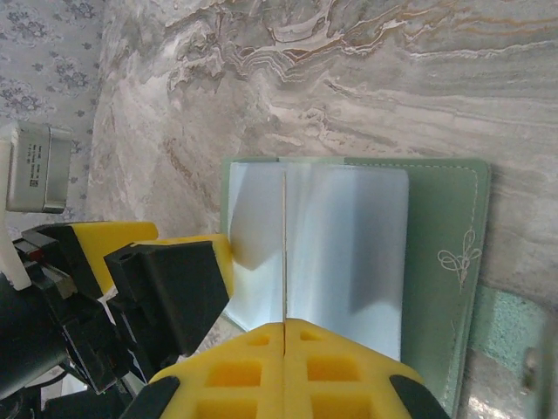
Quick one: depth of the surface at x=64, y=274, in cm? Somewhere near 15.9cm.
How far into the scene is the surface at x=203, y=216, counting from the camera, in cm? Approximately 25.6cm.
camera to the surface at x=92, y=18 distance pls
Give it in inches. I'd say 22.7in.
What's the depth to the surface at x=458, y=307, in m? 0.114m.
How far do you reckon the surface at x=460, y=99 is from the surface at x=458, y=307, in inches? approx 2.9in
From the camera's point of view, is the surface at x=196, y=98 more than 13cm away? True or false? true
